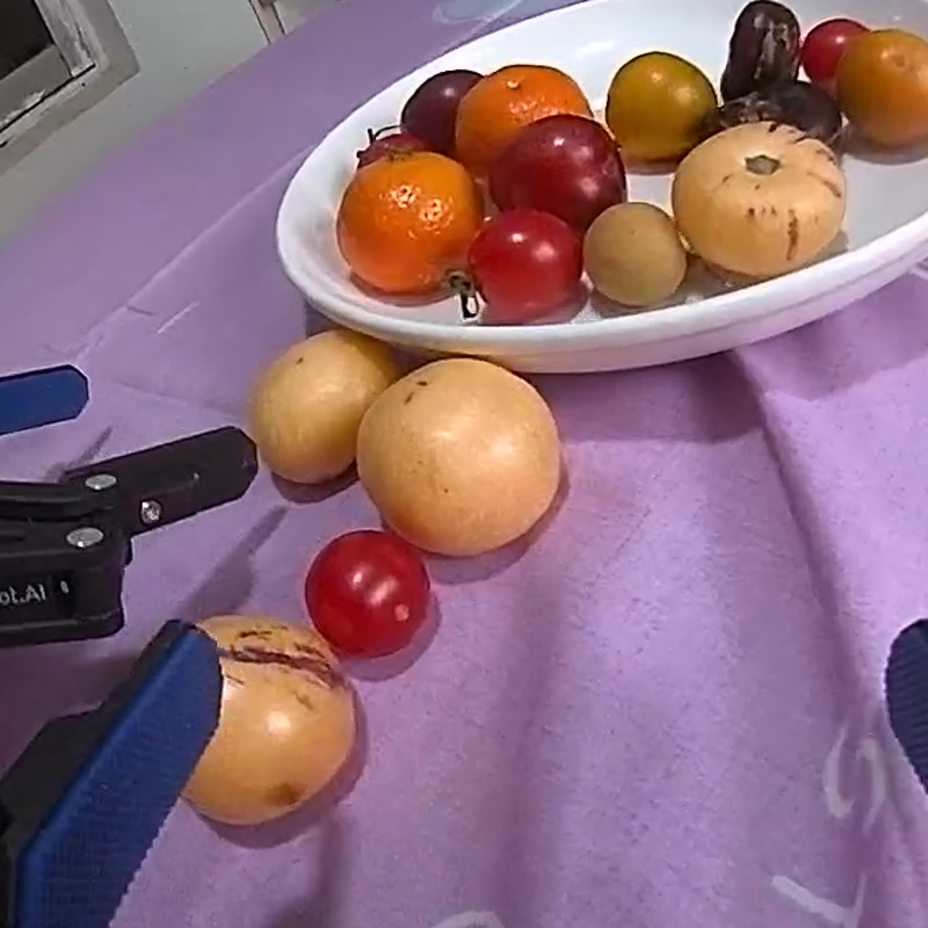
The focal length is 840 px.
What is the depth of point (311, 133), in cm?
44.7
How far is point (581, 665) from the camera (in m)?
0.163
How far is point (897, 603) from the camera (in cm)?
14.5
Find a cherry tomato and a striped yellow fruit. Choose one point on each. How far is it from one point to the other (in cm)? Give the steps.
Cherry tomato: at (365, 593), depth ≈ 16.6 cm
Striped yellow fruit: at (274, 736), depth ≈ 13.7 cm
Gap in the image plane ≈ 2.4 cm
Depth gap = 16.6 − 13.7 = 2.9 cm
Distance = √(gap in the image plane² + depth gap²) = √(2.4² + 2.9²) = 3.8 cm
